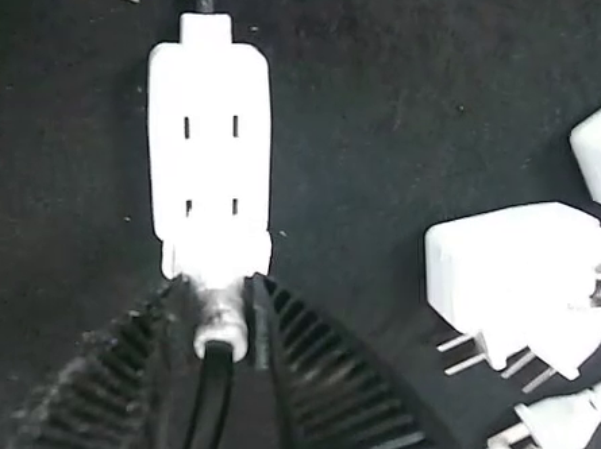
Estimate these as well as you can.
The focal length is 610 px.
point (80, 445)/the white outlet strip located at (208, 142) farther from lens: white outlet strip located at (208, 142)
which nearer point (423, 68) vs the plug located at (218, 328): plug located at (218, 328)
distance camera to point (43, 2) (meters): 0.147
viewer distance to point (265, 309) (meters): 0.116
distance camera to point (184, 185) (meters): 0.150
